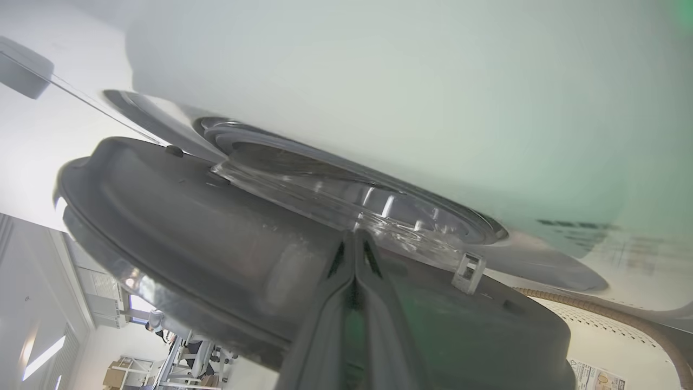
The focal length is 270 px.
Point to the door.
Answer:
(189,227)

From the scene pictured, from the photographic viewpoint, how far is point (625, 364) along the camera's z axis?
1.259 feet
